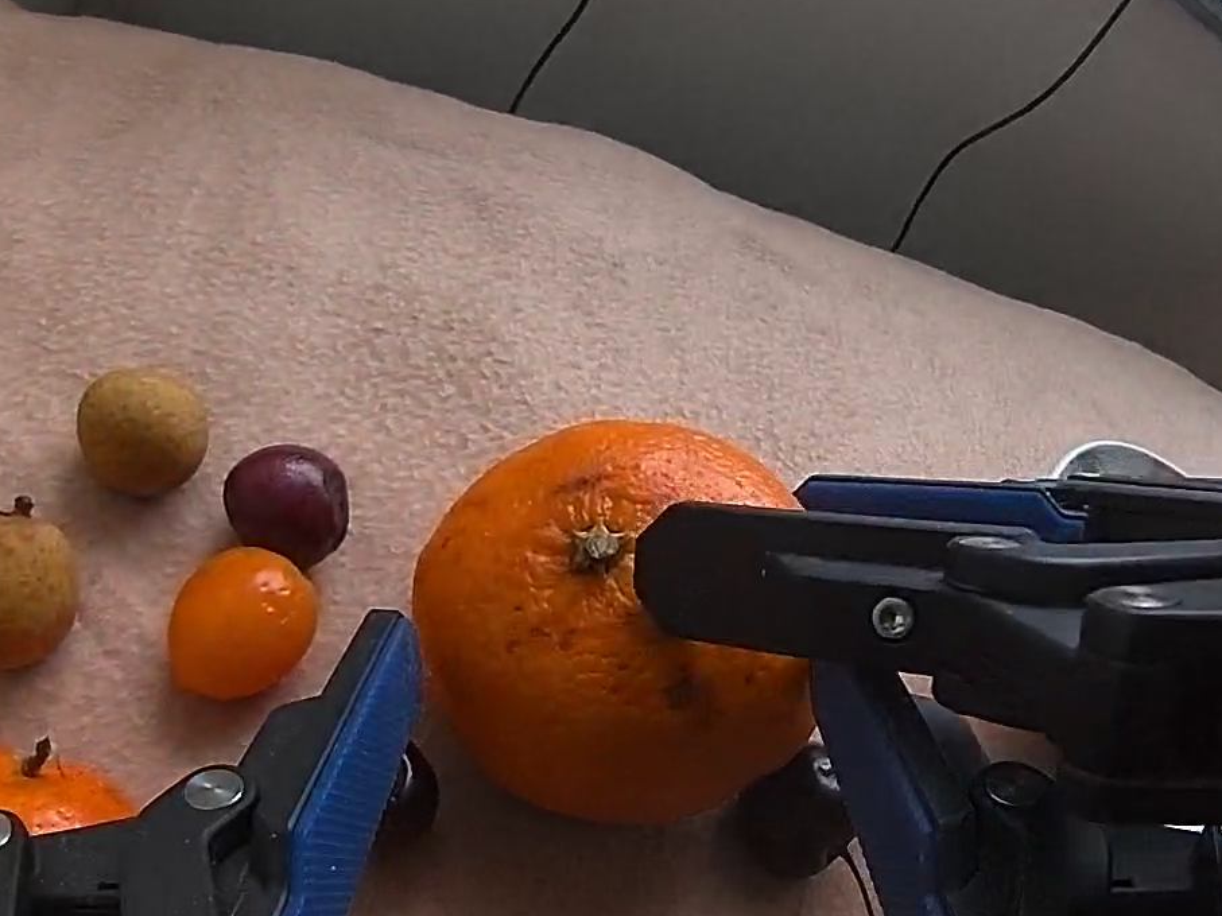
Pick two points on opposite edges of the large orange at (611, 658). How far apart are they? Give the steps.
Physical span ≈ 6.6 cm
Edges: (592, 421), (625, 821)
Span in pixels = sqrt((625 - 592)^2 + (821 - 421)^2) = 401 px
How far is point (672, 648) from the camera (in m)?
0.115
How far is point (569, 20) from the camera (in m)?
0.372
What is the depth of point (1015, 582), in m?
0.077
